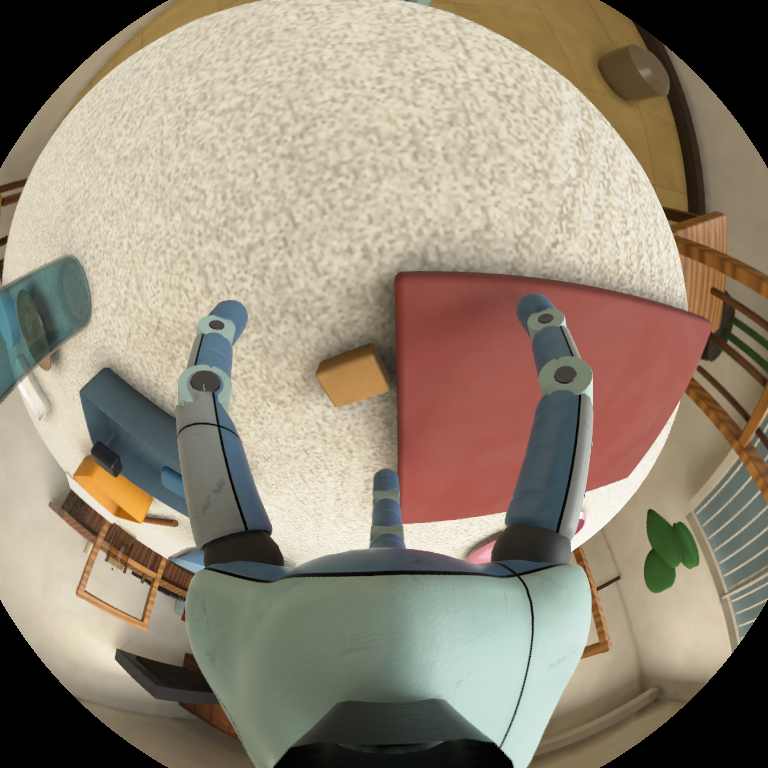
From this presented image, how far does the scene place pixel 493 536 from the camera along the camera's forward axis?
0.368 meters

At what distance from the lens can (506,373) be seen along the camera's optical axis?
6.09 inches

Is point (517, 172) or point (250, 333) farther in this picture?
point (250, 333)

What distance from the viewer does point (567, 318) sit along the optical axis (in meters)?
0.132

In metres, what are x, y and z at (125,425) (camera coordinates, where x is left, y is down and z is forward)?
(0.232, 0.037, 0.155)

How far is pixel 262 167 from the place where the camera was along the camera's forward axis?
3.95 inches

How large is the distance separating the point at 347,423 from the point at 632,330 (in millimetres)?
237

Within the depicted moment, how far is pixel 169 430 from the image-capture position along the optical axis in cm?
19.0

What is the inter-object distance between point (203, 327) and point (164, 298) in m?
0.113

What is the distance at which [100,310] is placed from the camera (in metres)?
0.134

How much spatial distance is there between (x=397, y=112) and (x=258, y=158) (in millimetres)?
78

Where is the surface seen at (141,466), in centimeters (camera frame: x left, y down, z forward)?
(32.1, 10.9, 23.5)

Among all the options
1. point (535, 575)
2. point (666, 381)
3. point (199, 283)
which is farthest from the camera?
point (666, 381)

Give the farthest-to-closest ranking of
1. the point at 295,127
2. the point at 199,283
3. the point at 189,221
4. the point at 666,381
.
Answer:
1. the point at 666,381
2. the point at 199,283
3. the point at 189,221
4. the point at 295,127

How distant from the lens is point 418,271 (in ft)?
0.441

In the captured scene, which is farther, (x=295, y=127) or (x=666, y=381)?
(x=666, y=381)

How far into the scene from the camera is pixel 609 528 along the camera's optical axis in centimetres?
202.2

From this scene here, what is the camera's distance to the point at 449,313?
0.133m

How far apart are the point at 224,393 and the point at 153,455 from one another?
314 millimetres

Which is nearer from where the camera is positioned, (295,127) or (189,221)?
(295,127)

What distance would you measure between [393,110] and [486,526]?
18.12 inches

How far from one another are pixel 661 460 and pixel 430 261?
2.654 m

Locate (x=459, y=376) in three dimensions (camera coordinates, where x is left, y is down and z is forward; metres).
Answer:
(-0.045, -0.005, 0.156)
